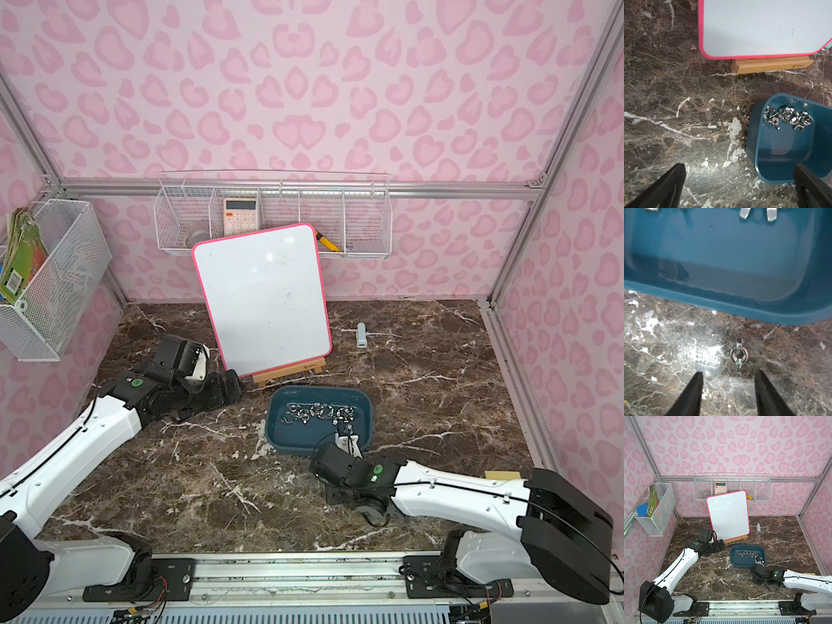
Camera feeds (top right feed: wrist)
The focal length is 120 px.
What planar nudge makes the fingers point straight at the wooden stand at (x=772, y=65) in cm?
Right 6.5 centimetres, up 4.9 centimetres.
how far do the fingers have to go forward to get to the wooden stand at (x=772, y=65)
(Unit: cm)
16.9 centimetres.
